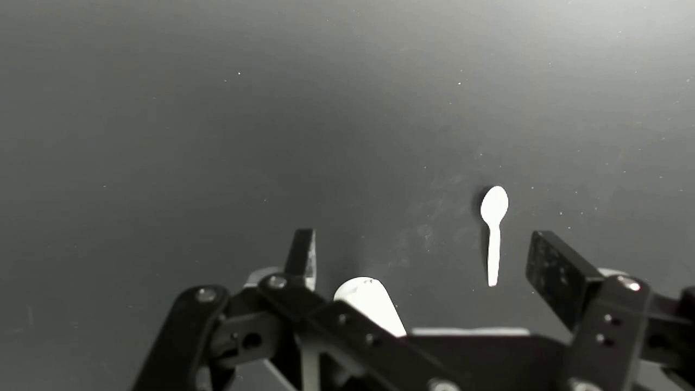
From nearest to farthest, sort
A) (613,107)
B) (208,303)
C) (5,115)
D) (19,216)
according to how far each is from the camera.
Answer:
(208,303), (5,115), (19,216), (613,107)

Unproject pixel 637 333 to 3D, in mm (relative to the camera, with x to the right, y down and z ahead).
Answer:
(64, 30, 88)

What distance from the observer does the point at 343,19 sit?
390 millimetres

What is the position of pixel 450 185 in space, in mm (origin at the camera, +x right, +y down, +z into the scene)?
(118, -14, 465)

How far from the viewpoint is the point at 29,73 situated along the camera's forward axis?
37.6 cm

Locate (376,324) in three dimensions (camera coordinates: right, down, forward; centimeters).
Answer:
(0.6, 2.9, 9.2)

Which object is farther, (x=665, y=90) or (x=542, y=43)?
(x=665, y=90)

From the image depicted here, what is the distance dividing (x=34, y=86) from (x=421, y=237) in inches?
16.90

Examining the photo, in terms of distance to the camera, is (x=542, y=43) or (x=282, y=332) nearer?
(x=282, y=332)

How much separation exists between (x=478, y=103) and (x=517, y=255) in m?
0.206

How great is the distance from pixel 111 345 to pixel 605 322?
1.820 feet

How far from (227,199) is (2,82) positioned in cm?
23.1

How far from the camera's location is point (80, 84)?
15.12 inches

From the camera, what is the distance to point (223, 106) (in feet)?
1.328

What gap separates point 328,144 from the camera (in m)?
0.432

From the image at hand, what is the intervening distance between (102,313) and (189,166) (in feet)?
0.713

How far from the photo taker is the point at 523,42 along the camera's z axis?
1.368 feet

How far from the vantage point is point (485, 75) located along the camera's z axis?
1.392ft

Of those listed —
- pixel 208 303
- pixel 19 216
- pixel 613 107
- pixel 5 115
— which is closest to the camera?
pixel 208 303

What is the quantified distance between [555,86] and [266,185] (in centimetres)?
33.6

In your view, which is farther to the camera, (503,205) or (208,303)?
(503,205)

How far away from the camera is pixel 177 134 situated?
40.9cm

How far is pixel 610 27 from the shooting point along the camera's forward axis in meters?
0.422
